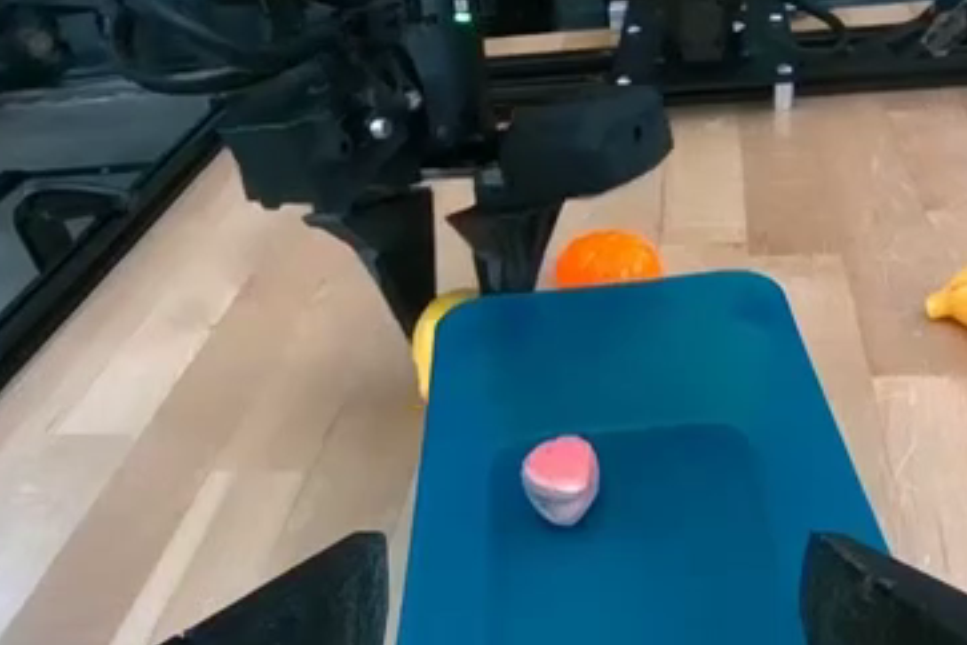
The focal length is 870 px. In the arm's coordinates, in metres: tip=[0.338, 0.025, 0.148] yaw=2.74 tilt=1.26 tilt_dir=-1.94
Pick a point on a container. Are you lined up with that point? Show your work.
Container: pixel (622, 601)
Going straight down, the gripper lands: below the image
Error right in the image ~ 0.006 m
Error up in the image ~ 0.121 m
Image right, in the arm's axes = (cos(yaw), sin(yaw)) = (cos(2.74), sin(2.74)) = (-0.920, 0.391)
Image up, in the arm's axes = (-sin(yaw), cos(yaw)) = (-0.391, -0.920)
Move = error right * image right + error up * image up = 0.006 * (-0.920, 0.391) + 0.121 * (-0.391, -0.920) = (-0.053, -0.109) m
Target = tip + move = (0.338, 0.025) + (-0.053, -0.109) = (0.285, -0.084) m
Distance to move = sqrt((-0.053)**2 + (-0.109)**2) = 0.121 m
Lined up (within 0.02 m)? 0.121 >= 0.02, so no
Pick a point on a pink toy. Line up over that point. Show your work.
Pink toy: pixel (563, 478)
Going straight down, the gripper lands: below the image
Error right in the image ~ -0.010 m
Error up in the image ~ 0.157 m
Image right, in the arm's axes = (cos(yaw), sin(yaw)) = (cos(2.74), sin(2.74)) = (-0.920, 0.391)
Image up, in the arm's axes = (-sin(yaw), cos(yaw)) = (-0.391, -0.920)
Move = error right * image right + error up * image up = -0.010 * (-0.920, 0.391) + 0.157 * (-0.391, -0.920) = (-0.052, -0.148) m
Target = tip + move = (0.338, 0.025) + (-0.052, -0.148) = (0.286, -0.123) m
Distance to move = sqrt((-0.052)**2 + (-0.148)**2) = 0.157 m
Lined up to begin with (within 0.02 m)? 0.157 >= 0.02, so no
